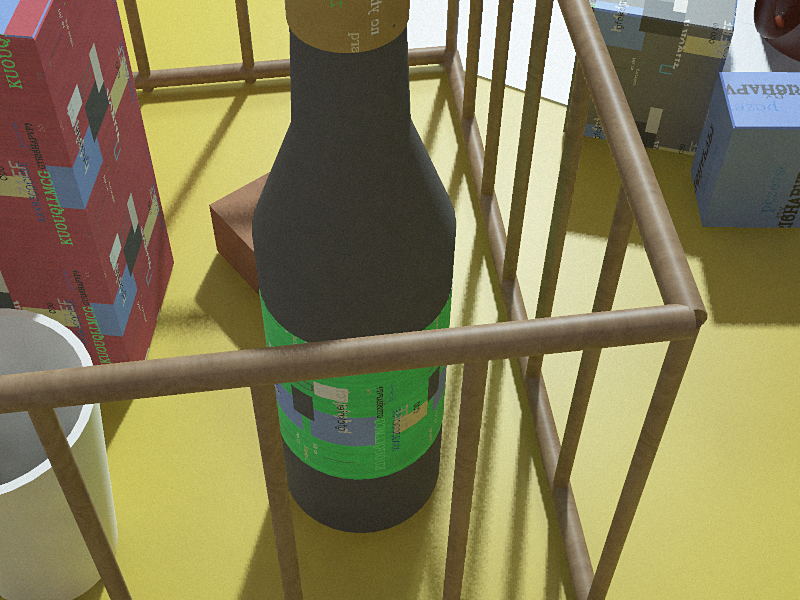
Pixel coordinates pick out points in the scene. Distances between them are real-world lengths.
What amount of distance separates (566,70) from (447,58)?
6.1 cm

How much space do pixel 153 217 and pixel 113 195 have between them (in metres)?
0.055

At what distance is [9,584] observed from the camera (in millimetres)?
394

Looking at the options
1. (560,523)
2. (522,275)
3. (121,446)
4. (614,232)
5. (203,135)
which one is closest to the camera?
(614,232)

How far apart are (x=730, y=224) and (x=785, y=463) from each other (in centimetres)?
12.1

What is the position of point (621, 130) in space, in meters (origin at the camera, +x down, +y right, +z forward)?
(-0.045, 0.059, 0.311)

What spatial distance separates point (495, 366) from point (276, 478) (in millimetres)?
194

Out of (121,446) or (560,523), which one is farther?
(121,446)

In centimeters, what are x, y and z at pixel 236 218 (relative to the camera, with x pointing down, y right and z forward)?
(-3.4, -6.8, 49.0)

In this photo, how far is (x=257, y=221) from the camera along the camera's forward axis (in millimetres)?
336

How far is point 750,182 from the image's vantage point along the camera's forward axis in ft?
1.659

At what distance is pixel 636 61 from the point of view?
523mm

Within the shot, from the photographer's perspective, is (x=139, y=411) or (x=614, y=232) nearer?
(x=614, y=232)

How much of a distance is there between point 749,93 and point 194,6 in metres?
0.296

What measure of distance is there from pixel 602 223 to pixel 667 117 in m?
0.060

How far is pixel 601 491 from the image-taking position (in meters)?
0.447

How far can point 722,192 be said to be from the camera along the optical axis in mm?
511

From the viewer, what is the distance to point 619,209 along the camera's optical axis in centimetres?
31.7

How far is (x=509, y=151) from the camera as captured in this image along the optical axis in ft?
1.836

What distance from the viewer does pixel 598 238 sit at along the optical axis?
52.6 cm

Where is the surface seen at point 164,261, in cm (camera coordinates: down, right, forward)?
(-1.6, -10.0, 49.6)

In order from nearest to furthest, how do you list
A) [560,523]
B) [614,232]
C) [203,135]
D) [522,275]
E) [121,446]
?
1. [614,232]
2. [560,523]
3. [121,446]
4. [522,275]
5. [203,135]
